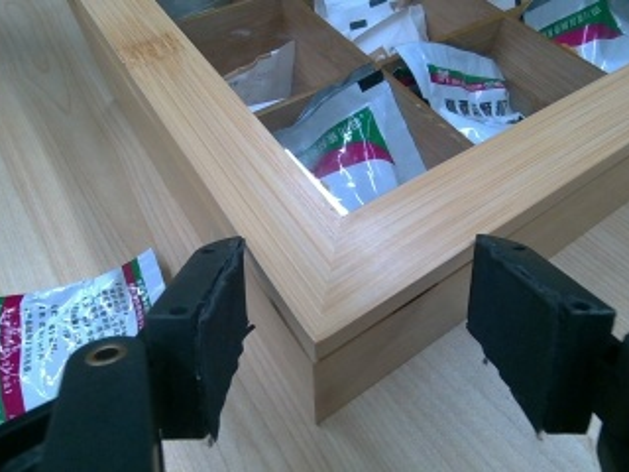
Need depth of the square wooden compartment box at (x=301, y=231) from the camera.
The square wooden compartment box at (x=301, y=231) sits about 4.1 inches away.
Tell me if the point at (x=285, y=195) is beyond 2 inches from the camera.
yes
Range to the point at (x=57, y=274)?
About 7.8 inches from the camera.
